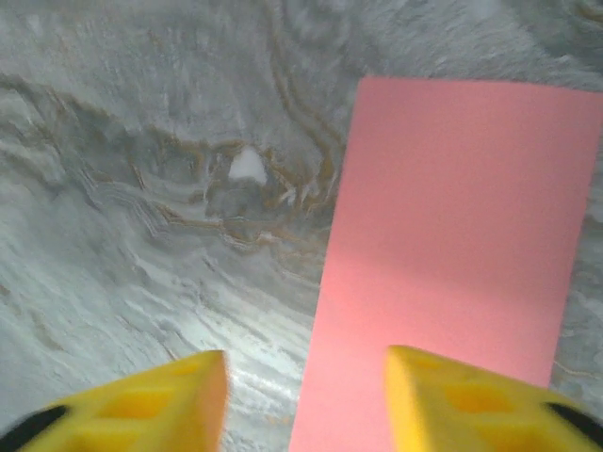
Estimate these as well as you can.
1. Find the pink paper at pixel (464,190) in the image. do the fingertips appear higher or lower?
lower
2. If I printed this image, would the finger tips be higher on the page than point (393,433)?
yes
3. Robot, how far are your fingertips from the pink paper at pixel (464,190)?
0.107 m
